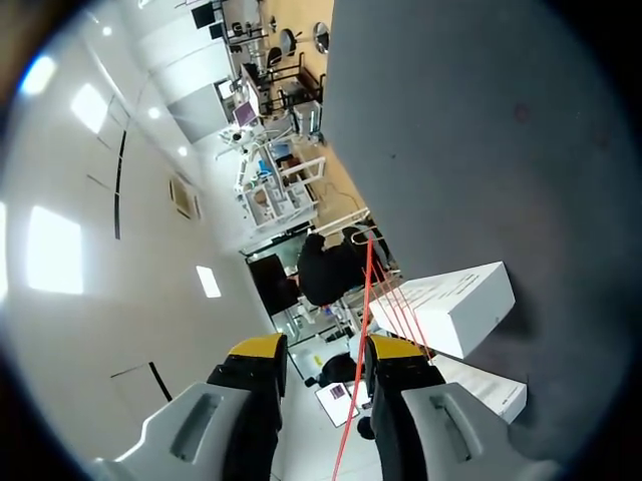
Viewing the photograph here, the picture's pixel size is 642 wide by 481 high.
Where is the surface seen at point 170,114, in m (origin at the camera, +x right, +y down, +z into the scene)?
(-3.793, -3.162, 3.325)

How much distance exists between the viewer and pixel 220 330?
2997 millimetres

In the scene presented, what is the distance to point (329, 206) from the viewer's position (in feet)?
12.984

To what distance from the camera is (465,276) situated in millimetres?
233

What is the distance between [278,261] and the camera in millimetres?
2270

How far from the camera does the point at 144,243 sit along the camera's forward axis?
1.869 meters

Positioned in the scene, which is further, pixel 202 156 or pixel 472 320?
pixel 202 156

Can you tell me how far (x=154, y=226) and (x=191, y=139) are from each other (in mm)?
3893

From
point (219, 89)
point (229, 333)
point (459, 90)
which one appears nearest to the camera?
point (459, 90)

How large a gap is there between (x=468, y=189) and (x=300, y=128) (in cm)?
251.6

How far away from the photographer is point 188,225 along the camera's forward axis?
3.344 m

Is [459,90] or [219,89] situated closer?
[459,90]

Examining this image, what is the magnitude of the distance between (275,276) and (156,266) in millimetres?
1574

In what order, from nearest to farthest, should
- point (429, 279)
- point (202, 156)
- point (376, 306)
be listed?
1. point (429, 279)
2. point (376, 306)
3. point (202, 156)

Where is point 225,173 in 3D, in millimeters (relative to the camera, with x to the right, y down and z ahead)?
(-2573, -1809, 4734)

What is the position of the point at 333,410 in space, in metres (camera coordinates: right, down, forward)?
(0.085, 1.967, 1.948)

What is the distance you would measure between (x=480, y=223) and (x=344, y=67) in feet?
1.167

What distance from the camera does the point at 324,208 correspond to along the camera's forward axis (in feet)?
14.446

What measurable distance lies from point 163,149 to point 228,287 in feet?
10.695

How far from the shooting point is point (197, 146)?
4.646 m

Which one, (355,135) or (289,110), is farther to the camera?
(289,110)

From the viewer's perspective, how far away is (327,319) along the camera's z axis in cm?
560.9

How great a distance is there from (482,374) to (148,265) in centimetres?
285.7
